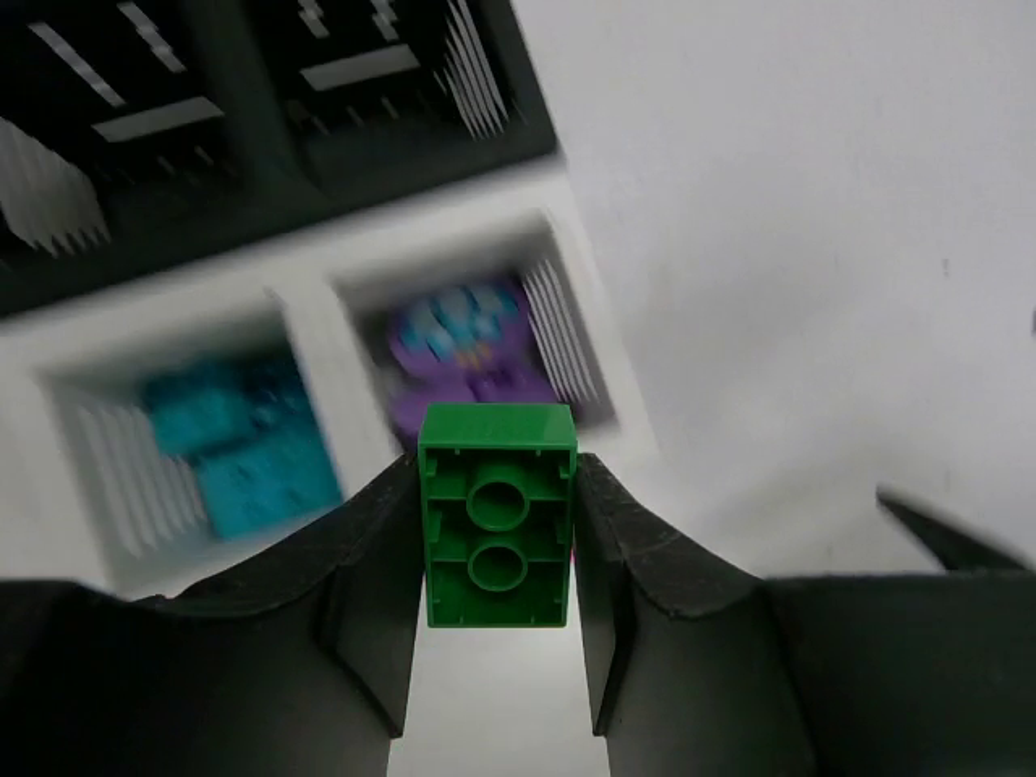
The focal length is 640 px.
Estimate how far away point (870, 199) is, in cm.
37.5
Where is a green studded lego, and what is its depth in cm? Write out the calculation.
Pixel: (497, 462)
Edge pixels: (496, 405), (496, 625)
Apparent size = 625 - 405 = 220 px
Actual size ≈ 5.0 cm
Depth = focal length · actual size / apparent size = 640 · 5.0 / 220 = 14.5 cm
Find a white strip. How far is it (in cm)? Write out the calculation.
Pixel: (390, 60)
Edge pixels: (306, 80), (413, 55)
Apparent size = √((413 - 306)² + (80 - 55)²) = 110 px
Actual size ≈ 5.0 cm
Depth = focal length · actual size / apparent size = 640 · 5.0 / 110 = 29.1 cm
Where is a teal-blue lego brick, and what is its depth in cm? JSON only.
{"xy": [261, 484], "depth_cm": 26.0}
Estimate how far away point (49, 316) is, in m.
0.19
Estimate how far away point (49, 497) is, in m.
0.19
